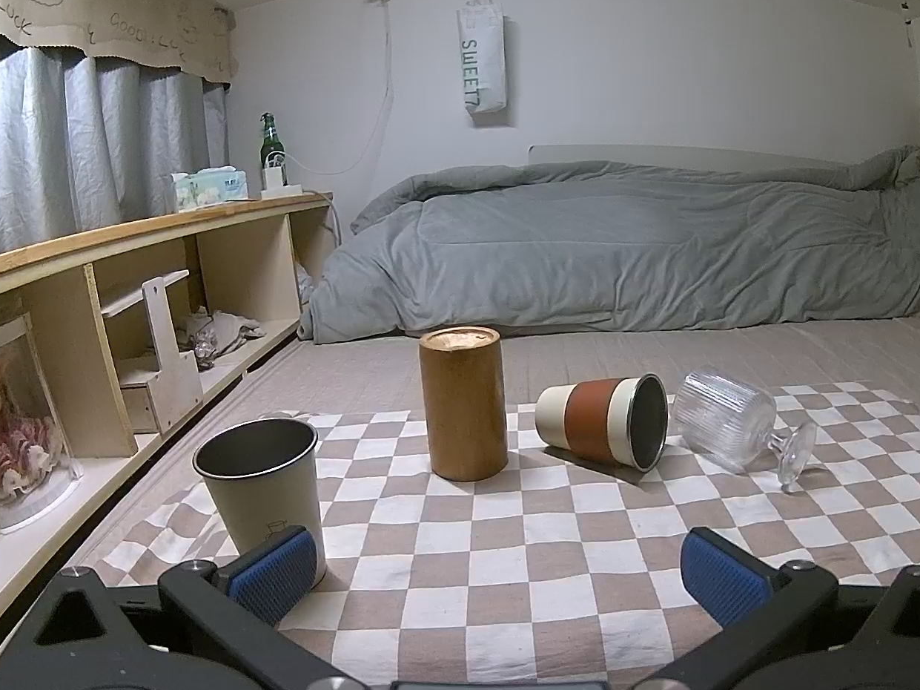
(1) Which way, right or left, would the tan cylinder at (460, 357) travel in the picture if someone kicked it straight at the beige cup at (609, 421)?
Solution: right
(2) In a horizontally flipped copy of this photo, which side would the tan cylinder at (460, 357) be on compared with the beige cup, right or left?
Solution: right
